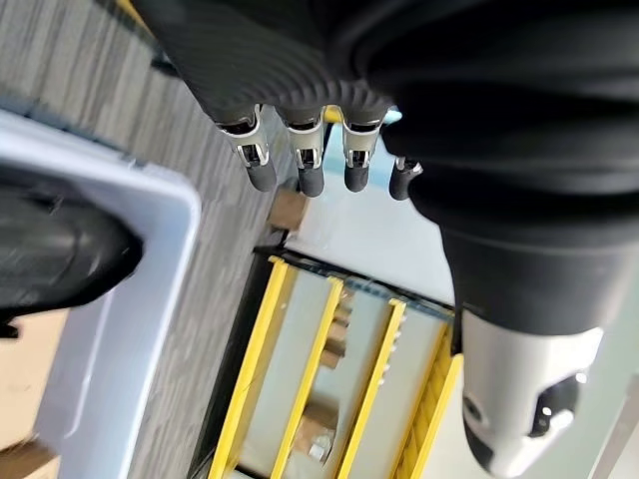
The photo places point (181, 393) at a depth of 118.9 centimetres.
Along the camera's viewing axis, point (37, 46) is 48.9 centimetres out.
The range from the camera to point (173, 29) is 6.8 centimetres.
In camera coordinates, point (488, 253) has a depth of 5.8 centimetres.
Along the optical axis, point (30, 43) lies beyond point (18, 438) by 17.6 centimetres.
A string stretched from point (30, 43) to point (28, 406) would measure 54.2 centimetres.
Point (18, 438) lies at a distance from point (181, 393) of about 98.0 centimetres.
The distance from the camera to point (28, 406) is 30.2 centimetres.
